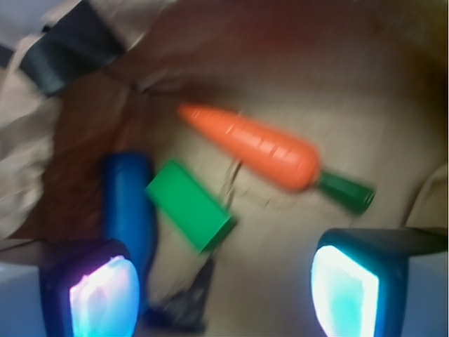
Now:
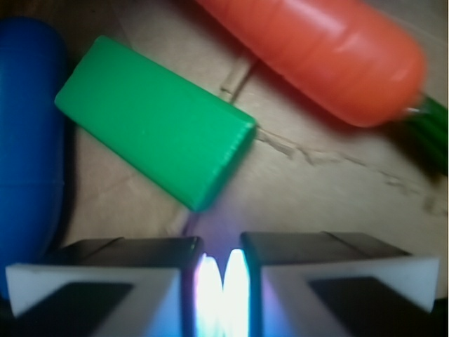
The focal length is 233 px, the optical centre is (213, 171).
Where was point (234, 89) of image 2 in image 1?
[233, 173]
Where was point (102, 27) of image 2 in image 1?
[163, 144]
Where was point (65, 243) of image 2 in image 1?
[156, 259]
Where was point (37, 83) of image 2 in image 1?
[139, 183]
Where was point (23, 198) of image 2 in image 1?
[139, 238]
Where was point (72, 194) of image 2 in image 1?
[158, 233]
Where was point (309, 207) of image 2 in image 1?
[280, 232]
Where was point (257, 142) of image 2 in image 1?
[248, 199]
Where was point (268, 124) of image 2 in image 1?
[253, 189]
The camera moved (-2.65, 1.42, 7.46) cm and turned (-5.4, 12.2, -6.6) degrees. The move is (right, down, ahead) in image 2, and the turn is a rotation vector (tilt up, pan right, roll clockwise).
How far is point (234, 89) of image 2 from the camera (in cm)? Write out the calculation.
In image 1: (233, 173)
Lens distortion: small
With the camera's turn undone = (233, 173) rotated by (5.4, -12.2, 6.6) degrees = (184, 150)
Disparity in y = 150 − 89 = 61 px
Pixels from centre = 150 − 171 = -21 px
Depth = (focal length × move down − pixels from centre × move ahead) / disparity = (233 × 1.42 − (-21) × 7.46) / 61 = (330.86 − (-156.66)) / 61 = 487.52 / 61 = 8.0 cm
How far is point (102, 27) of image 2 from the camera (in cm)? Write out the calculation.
In image 1: (163, 144)
Lens distortion: too large to triangulate
Depth by eye ≈ 8.8 cm
